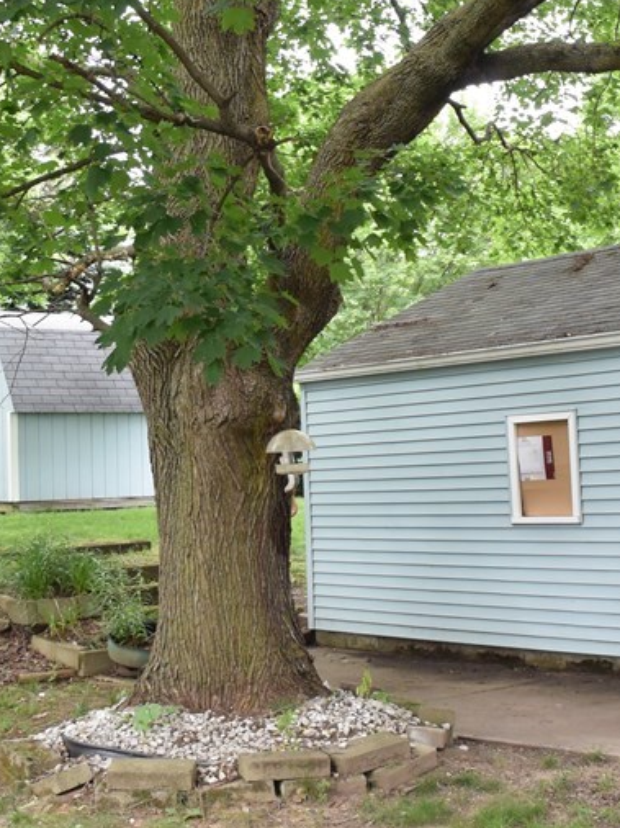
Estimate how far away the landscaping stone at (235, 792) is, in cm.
647.9
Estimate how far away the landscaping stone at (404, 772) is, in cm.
670.0
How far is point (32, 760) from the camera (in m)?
6.99
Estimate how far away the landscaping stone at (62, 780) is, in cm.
675.0
